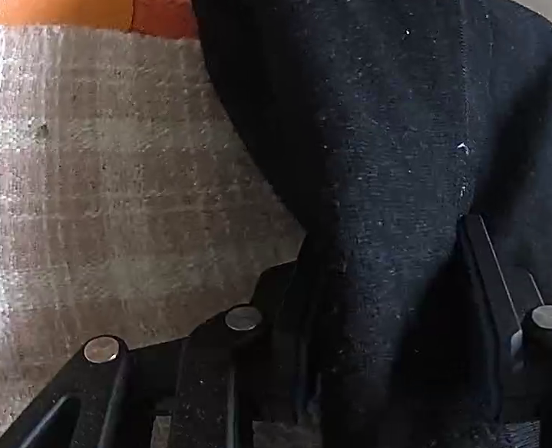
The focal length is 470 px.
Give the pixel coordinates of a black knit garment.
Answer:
[390,116]

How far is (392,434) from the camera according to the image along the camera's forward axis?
93mm

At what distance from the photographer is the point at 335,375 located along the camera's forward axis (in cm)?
9.2

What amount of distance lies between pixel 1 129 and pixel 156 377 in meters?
0.068

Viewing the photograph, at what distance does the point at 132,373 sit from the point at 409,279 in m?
0.060

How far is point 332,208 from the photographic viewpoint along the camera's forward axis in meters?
0.097

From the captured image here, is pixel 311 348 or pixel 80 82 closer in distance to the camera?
pixel 311 348

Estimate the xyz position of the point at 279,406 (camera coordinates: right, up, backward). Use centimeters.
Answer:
(-0.1, -3.2, -7.9)

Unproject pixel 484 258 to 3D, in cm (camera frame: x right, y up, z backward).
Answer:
(4.4, -0.9, -9.6)

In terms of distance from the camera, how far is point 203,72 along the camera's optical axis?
0.137 metres

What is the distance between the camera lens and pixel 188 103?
0.131m

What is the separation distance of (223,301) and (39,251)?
47 mm

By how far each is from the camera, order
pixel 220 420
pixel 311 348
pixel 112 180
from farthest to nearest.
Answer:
pixel 112 180
pixel 311 348
pixel 220 420

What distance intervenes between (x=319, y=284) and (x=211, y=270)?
33 mm

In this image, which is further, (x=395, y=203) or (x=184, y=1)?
(x=184, y=1)

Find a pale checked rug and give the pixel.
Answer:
[6,177]

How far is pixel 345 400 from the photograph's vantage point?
91 millimetres

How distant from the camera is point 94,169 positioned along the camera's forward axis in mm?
111

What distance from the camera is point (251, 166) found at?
0.438ft
